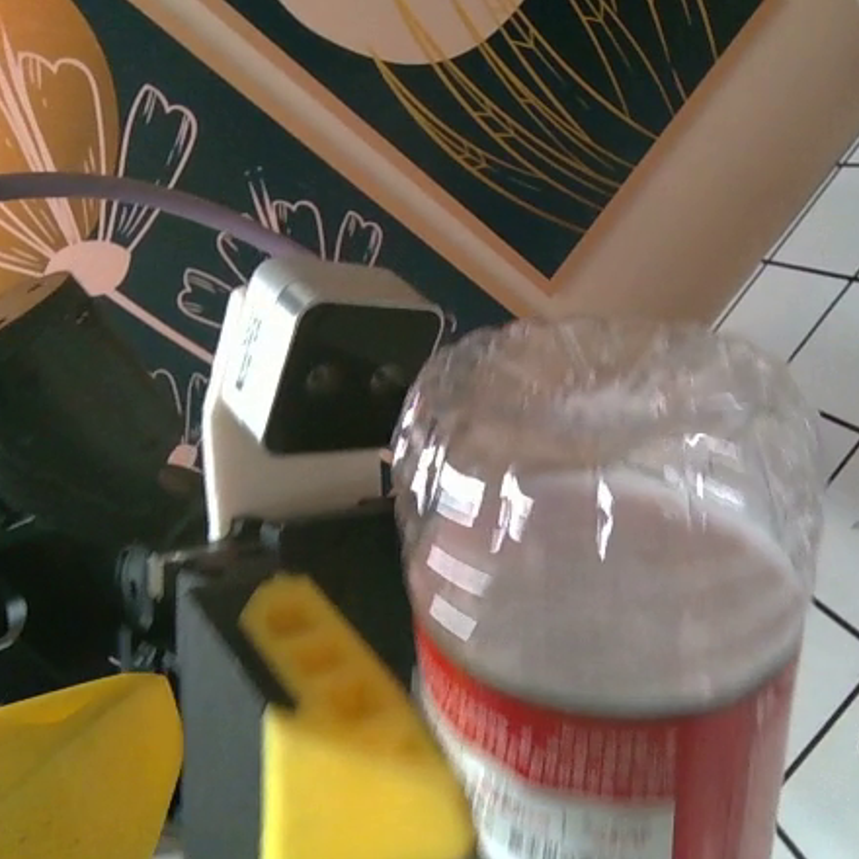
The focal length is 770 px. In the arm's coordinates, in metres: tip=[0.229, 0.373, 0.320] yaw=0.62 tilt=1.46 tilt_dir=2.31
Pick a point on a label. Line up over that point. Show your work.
Label: pixel (584, 799)
Going straight down, the gripper lands at: (640, 779)
Offset right in the image ≈ -0.011 m
Offset up in the image ≈ 0.002 m
Image right, in the arm's axes = (cos(yaw), sin(yaw)) = (cos(0.62), sin(0.62)) = (0.814, 0.581)
Image up, in the arm's axes = (-sin(yaw), cos(yaw)) = (-0.581, 0.814)
Move = offset right × image right + offset up × image up = -0.011 × (0.814, 0.581) + 0.002 × (-0.581, 0.814) = (-0.010, -0.005) m
New position = tip + move = (0.229, 0.373) + (-0.010, -0.005) = (0.219, 0.368) m
Distance to move = √((-0.010)² + (-0.005)²) = 0.011 m
Lined up before the move (within 0.02 m)? 0.011 < 0.02, so yes
